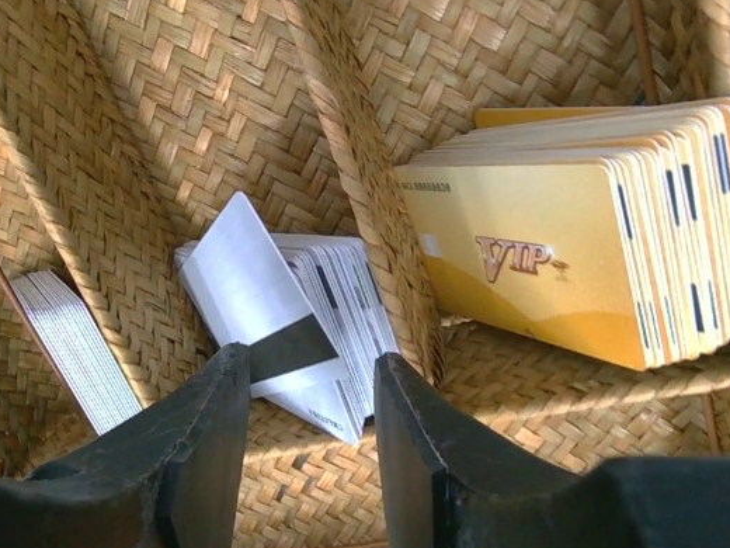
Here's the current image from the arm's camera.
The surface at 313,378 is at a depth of 175 mm.
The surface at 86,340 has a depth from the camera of 176 mm.
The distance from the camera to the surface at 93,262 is 177 mm.
